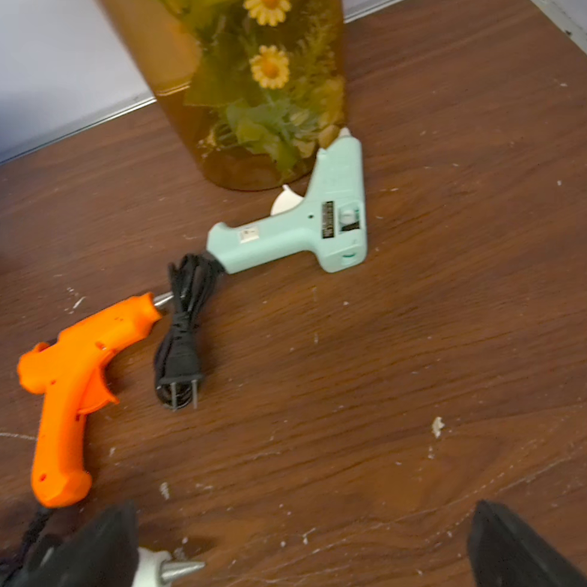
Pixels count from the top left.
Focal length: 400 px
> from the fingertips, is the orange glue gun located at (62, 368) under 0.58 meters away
yes
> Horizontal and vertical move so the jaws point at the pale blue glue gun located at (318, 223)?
right 0.015 meters, up 0.006 meters
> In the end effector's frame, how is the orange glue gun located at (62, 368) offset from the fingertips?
left 0.162 meters, down 0.075 meters, forward 0.165 meters
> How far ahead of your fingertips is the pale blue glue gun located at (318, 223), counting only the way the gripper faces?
0.213 meters
